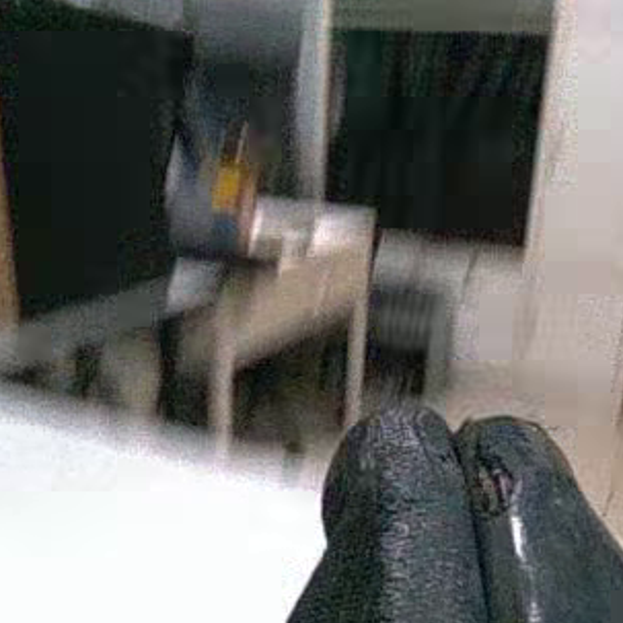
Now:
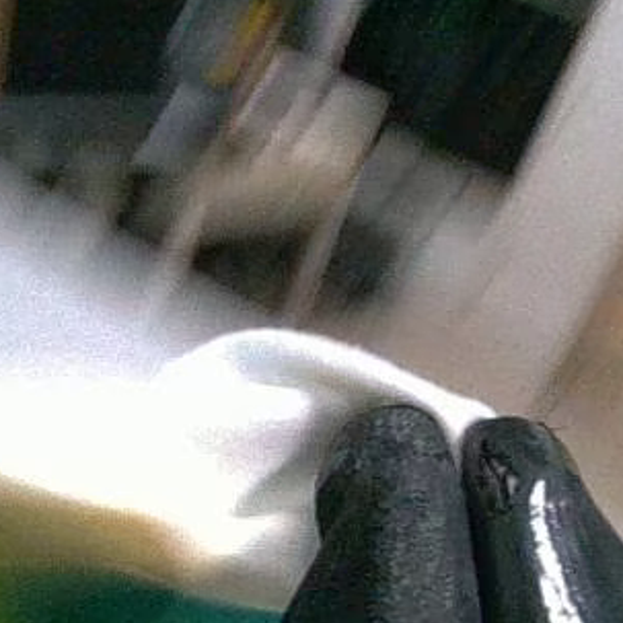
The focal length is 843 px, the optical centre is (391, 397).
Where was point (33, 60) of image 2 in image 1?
[41, 287]
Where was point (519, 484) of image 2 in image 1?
on the gripper
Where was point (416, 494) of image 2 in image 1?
on the gripper
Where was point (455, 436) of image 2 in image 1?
on the gripper
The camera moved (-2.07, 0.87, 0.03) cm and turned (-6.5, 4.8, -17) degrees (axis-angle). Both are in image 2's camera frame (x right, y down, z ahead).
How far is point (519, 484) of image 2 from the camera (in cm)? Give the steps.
Same point in image 1: it moves with the camera, so can't triangulate
Depth by eye ≈ 7.5 cm
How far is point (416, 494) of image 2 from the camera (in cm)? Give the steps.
Same point in image 1: it moves with the camera, so can't triangulate
Depth by eye ≈ 7.3 cm
